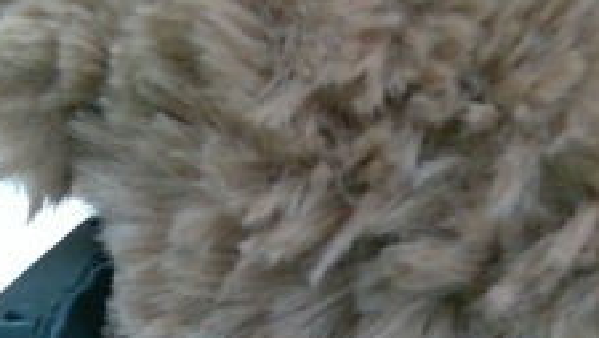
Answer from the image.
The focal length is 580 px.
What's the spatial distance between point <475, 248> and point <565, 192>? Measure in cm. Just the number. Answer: 0.7
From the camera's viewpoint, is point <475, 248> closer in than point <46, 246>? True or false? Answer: True
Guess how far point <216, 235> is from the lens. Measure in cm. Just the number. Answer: 4.2
